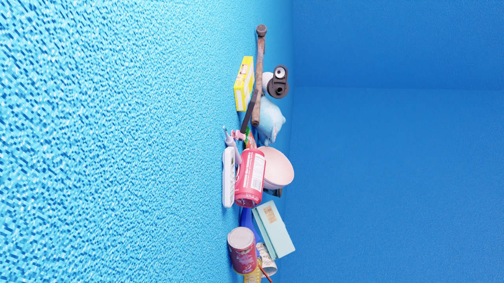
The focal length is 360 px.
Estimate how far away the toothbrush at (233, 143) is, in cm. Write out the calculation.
Opposite edges: (222, 126), (240, 163)
Real size across the line of sight ≈ 9.4 cm
Apparent size = √((240 − 222)² + (163 − 126)²) = 41 px
Distance from the camera = focal length × real size / apparent size = 360 × 9.4 / 41 = 82.5 cm
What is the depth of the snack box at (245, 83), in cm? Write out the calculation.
Opposite edges: (251, 56), (237, 111)
Real size across the line of sight ≈ 14.7 cm
Apparent size = √((251 − 237)² + (111 − 56)²) = 57 px
Distance from the camera = focal length × real size / apparent size = 360 × 14.7 / 57 = 92.8 cm
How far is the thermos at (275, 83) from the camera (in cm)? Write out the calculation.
Opposite edges: (278, 65), (278, 98)
Real size across the line of sight ≈ 10.6 cm
Apparent size = 98 − 65 = 33 px
Distance from the camera = focal length × real size / apparent size = 360 × 10.6 / 33 = 115.6 cm
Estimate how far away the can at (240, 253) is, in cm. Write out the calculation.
Opposite edges: (238, 226), (248, 273)
Real size across the line of sight ≈ 11.9 cm
Apparent size = √((248 − 238)² + (273 − 226)²) = 48 px
Distance from the camera = focal length × real size / apparent size = 360 × 11.9 / 48 = 89.2 cm
